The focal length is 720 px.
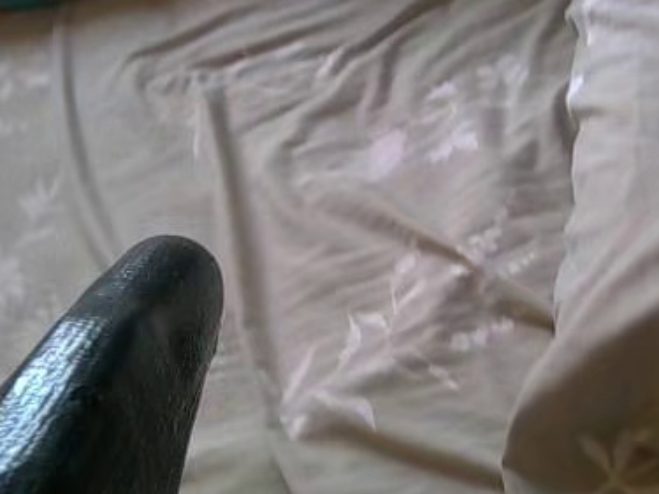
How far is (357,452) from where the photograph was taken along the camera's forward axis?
43.9 centimetres

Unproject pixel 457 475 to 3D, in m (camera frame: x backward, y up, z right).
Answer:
(-0.411, -0.135, 0.076)

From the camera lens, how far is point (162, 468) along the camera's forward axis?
3.22 inches

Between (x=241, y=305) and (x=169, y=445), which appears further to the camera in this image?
(x=241, y=305)

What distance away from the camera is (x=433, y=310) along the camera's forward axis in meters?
0.486

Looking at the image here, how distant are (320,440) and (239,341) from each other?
11.0cm

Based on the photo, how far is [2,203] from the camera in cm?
74.1

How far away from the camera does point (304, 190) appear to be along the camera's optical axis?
613 millimetres

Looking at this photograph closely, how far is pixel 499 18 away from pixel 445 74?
3.41 inches

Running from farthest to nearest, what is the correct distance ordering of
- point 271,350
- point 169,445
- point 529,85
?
point 529,85, point 271,350, point 169,445

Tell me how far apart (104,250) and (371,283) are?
0.262m

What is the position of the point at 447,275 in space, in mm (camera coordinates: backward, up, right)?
(-501, -20, 84)

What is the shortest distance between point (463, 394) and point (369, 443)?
2.60 inches

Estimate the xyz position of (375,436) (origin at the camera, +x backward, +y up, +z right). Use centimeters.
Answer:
(-44.1, -11.9, 2.9)

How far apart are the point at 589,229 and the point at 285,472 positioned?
0.787 feet

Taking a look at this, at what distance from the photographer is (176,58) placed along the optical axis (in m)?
0.793

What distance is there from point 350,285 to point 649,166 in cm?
22.9

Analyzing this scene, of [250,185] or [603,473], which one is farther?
[250,185]

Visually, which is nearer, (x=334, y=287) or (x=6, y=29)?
(x=334, y=287)

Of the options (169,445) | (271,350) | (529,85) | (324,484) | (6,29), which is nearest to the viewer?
(169,445)

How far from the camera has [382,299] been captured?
508mm

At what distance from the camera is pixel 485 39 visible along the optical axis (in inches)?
25.94

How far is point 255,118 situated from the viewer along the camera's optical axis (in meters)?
0.695
